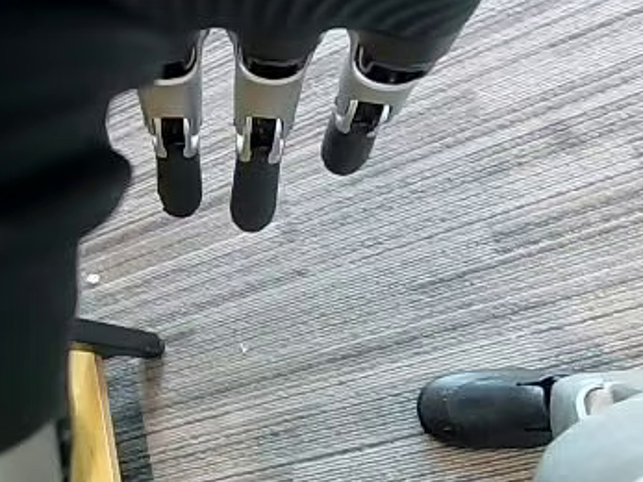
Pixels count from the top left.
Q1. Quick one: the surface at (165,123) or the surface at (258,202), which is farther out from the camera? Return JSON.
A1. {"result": "surface at (258,202)"}

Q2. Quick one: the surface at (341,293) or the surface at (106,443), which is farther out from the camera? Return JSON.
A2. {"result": "surface at (341,293)"}

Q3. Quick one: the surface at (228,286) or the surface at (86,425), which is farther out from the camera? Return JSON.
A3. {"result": "surface at (228,286)"}

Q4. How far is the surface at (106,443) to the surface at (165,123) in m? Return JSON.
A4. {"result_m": 0.458}

